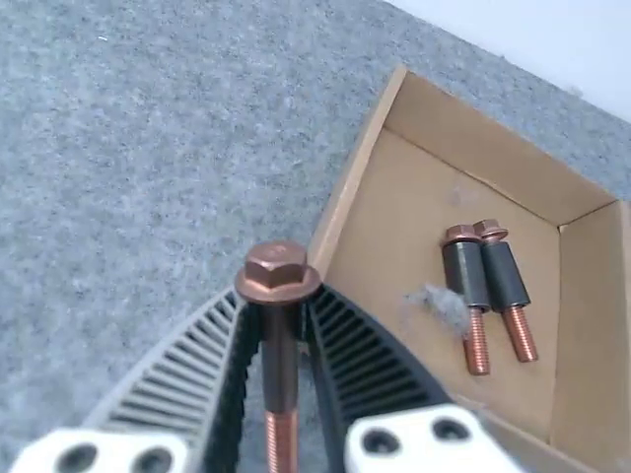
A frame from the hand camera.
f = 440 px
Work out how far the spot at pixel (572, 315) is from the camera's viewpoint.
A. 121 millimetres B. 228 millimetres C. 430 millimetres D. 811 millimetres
B. 228 millimetres
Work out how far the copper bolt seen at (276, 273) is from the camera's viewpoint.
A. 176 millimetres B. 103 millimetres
B. 103 millimetres
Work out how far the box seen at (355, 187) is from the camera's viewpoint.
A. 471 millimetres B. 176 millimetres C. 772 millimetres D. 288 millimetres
B. 176 millimetres
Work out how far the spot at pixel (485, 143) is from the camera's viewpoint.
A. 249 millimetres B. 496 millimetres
A. 249 millimetres
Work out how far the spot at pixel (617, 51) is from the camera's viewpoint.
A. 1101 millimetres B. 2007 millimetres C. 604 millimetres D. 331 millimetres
D. 331 millimetres
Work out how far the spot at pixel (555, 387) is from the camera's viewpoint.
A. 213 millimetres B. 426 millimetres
A. 213 millimetres
